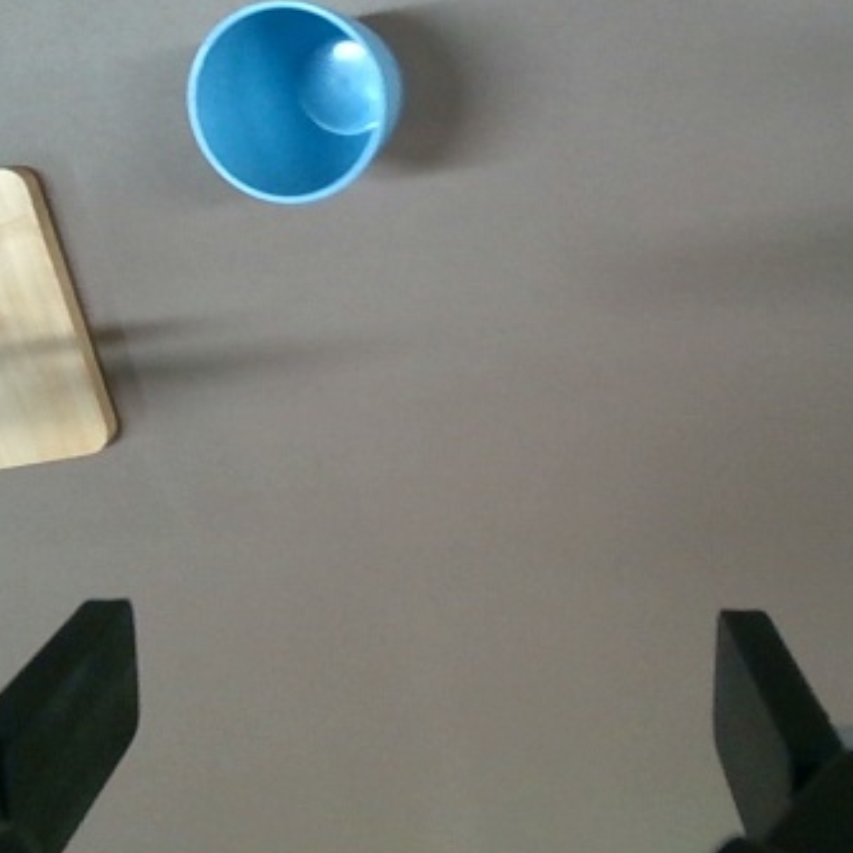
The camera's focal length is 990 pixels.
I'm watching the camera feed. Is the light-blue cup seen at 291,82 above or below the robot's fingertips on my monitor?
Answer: above
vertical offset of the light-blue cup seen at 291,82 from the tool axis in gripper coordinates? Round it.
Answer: up 0.14 m
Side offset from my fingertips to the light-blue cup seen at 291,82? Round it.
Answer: left 0.09 m
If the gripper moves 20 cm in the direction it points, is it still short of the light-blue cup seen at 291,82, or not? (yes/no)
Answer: yes
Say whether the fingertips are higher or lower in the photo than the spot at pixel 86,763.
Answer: higher
